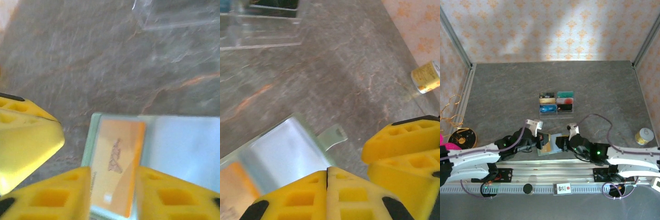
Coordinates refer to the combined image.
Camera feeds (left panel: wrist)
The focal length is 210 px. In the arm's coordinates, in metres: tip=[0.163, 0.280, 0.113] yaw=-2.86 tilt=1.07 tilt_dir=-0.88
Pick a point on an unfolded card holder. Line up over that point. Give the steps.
Unfolded card holder: pixel (190, 148)
Going straight down, the gripper lands at: (187, 188)
Offset right in the picture: about 0.010 m
Offset up in the picture: about 0.030 m
Picture right, in the arm's axes = (cos(yaw), sin(yaw)) = (cos(-2.86), sin(-2.86)) = (-0.961, -0.278)
Picture up, in the arm's axes = (-sin(yaw), cos(yaw)) = (0.278, -0.961)
Move = offset right * picture right + offset up * picture up = 0.010 * (-0.961, -0.278) + 0.030 * (0.278, -0.961) = (-0.001, -0.032) m
Goal = tip + move = (0.163, 0.280) + (-0.001, -0.032) = (0.162, 0.248) m
Length of the move = sqrt((-0.001)^2 + (-0.032)^2) = 0.032 m
Already lined up (within 0.02 m)? 0.032 >= 0.02, so no
